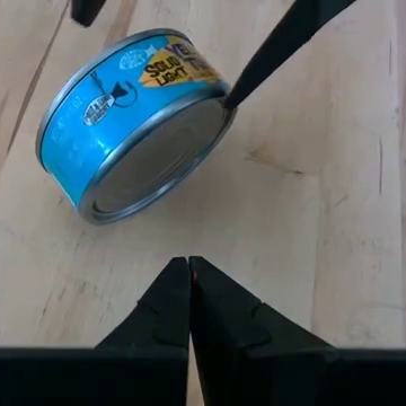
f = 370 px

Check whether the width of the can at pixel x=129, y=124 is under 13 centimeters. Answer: Yes
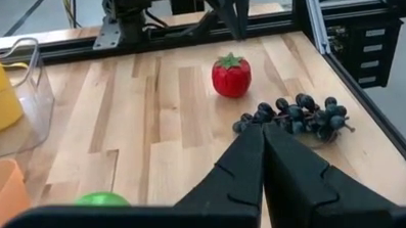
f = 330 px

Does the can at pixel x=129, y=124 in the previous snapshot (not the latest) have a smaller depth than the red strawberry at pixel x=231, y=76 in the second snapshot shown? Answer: Yes
